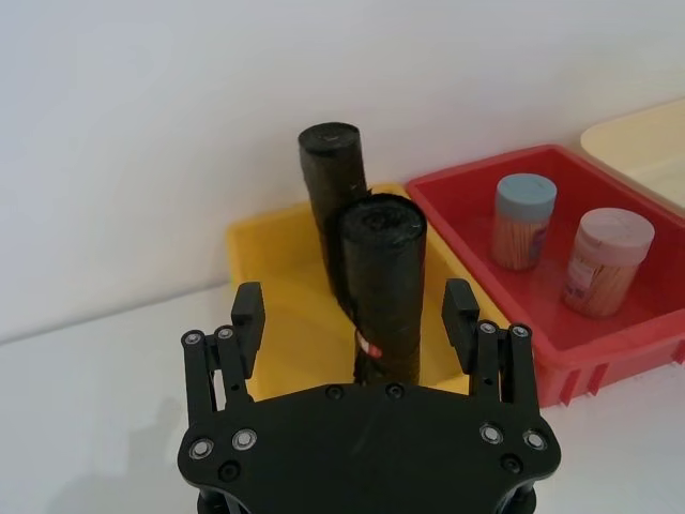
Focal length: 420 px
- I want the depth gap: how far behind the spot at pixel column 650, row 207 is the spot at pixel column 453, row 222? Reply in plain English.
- The depth gap between the spot at pixel column 650, row 207 and the farther spot at pixel column 453, row 222 is 11.2cm.
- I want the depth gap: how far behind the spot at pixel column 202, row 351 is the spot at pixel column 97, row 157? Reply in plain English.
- The depth gap between the spot at pixel column 202, row 351 and the farther spot at pixel column 97, row 157 is 19.8cm.
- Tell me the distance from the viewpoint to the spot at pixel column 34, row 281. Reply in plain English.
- In this image, the depth of the spot at pixel column 34, row 281 is roughly 36.9cm.
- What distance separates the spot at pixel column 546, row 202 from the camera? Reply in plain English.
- The estimated depth of the spot at pixel column 546, row 202 from the camera is 35.1cm.
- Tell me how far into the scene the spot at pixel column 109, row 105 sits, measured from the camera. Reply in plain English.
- The spot at pixel column 109, row 105 has a depth from the camera of 32.5cm.
